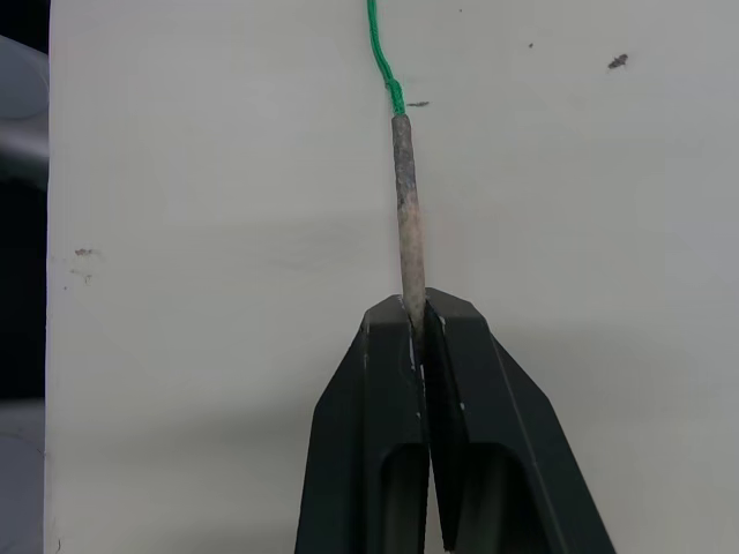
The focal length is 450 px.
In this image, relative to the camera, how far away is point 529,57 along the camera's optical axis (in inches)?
5.15

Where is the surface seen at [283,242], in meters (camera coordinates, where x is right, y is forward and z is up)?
(-0.022, 0.115, 0.008)

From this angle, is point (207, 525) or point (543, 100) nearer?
point (207, 525)

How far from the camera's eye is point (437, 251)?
0.369 feet

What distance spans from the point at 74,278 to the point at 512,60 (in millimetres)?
134

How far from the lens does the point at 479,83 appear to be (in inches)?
5.00

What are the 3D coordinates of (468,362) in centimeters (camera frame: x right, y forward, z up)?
(1.5, 6.8, -1.3)

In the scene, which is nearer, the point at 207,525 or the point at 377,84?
the point at 207,525

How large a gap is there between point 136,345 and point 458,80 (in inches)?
4.36

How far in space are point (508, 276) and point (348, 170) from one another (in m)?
0.049

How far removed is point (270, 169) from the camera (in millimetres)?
121

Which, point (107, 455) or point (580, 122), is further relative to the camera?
point (580, 122)

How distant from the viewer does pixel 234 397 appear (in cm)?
10.5

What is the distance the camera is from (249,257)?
11.5 centimetres

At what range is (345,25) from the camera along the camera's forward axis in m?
0.132

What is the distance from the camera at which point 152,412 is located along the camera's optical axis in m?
0.104

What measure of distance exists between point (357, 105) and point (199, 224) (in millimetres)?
54

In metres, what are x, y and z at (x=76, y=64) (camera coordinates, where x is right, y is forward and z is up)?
(-0.087, 0.133, 0.063)

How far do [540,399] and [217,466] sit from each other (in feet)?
0.236

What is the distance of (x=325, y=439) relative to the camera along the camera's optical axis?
2.52 inches

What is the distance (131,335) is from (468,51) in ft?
0.393
